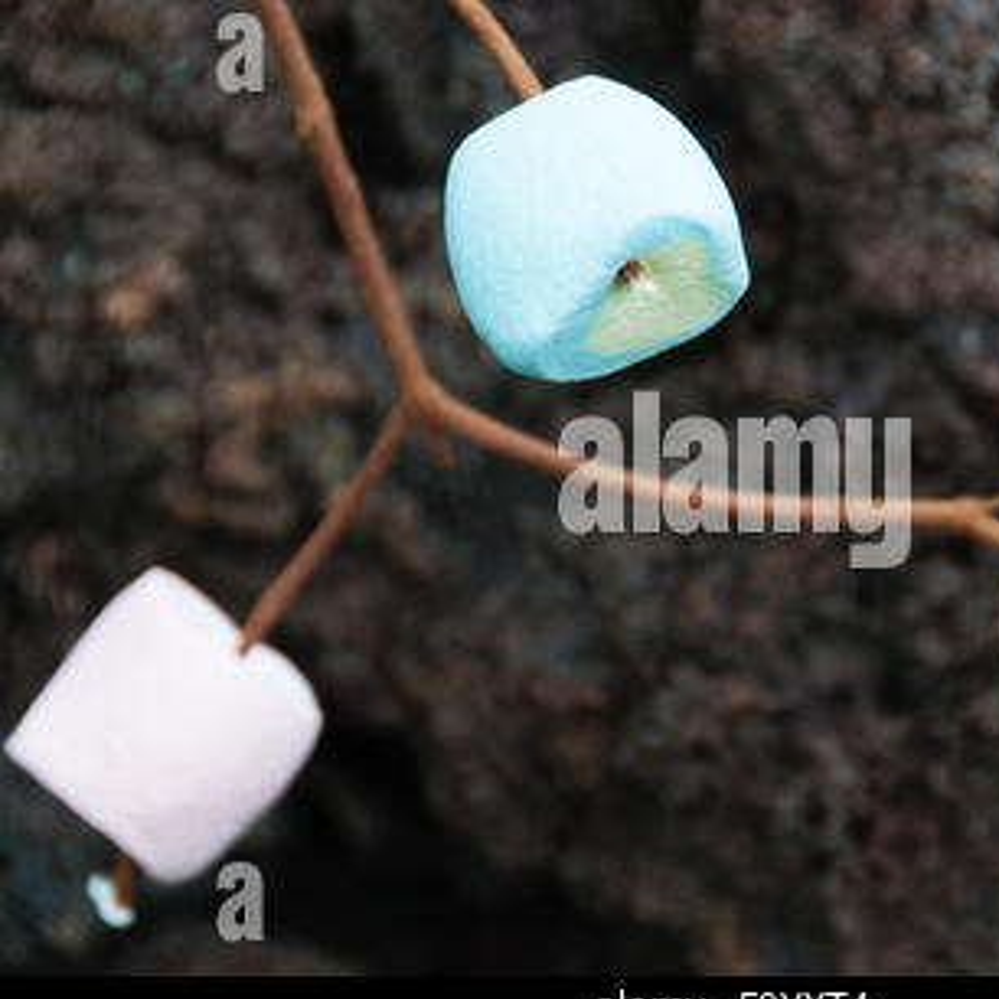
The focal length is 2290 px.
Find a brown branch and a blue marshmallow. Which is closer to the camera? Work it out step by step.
Brown branch: pixel (324, 530), depth ~ 22.1 cm
Blue marshmallow: pixel (589, 233), depth ~ 19.4 cm
Depths: 19.4 < 22.1
Answer: blue marshmallow
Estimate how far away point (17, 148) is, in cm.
24.4
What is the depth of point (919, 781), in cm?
24.6
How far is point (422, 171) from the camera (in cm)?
25.1
